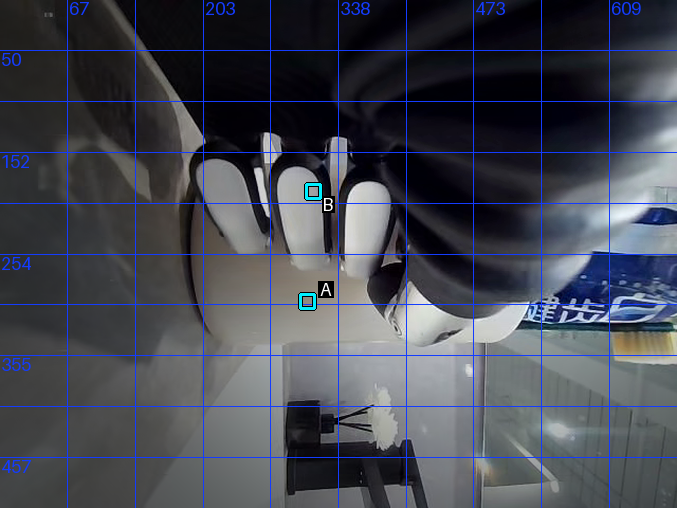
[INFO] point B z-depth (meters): 0.090
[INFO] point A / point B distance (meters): 0.064
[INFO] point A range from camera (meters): 0.141
